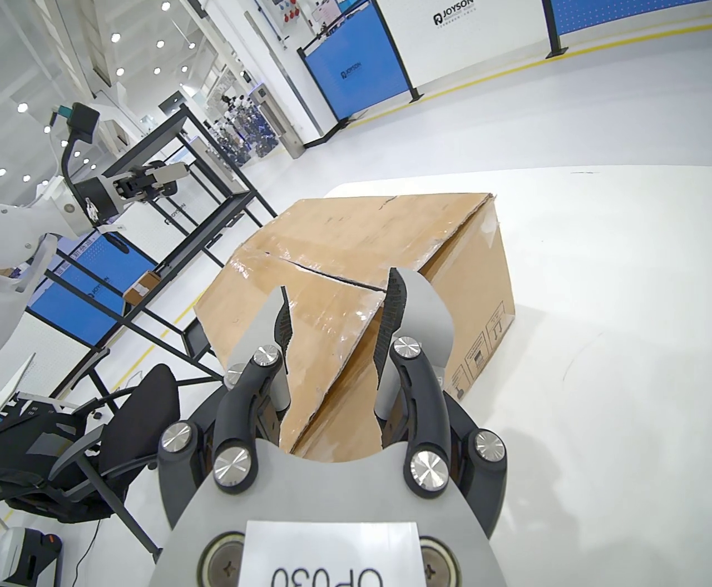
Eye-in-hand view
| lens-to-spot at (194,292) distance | 9.9 ft |
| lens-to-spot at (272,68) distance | 11.5 ft |
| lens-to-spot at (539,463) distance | 0.7 ft |
